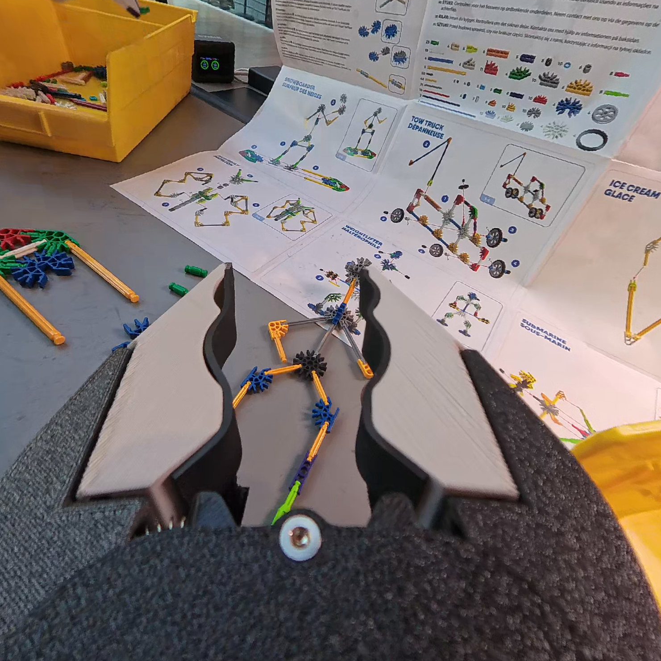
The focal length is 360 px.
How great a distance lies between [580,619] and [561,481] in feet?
0.07

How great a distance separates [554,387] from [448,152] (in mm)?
232

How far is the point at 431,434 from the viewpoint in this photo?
2.96 inches

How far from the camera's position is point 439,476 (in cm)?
6.8

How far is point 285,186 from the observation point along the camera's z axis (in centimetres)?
39.4

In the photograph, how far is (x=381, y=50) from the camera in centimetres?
34.5

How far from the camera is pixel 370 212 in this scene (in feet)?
1.27

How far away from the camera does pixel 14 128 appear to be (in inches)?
12.28

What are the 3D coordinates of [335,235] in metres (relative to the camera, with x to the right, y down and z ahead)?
(0.003, -0.096, 0.355)

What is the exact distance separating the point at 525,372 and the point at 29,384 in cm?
33.3

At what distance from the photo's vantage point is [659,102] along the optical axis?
0.26 m

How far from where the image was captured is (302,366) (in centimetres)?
23.8

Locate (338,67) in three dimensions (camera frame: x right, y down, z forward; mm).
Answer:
(6, -294, 382)

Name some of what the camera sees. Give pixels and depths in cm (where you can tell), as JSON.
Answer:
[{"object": "large folded instruction sheet", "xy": [474, 112], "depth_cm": 33.3}, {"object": "blue connector", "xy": [137, 326]}]

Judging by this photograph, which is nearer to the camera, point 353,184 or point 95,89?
point 353,184

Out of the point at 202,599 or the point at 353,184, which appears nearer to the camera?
the point at 202,599

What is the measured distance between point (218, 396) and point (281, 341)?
17.9 centimetres

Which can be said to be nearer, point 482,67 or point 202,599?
point 202,599
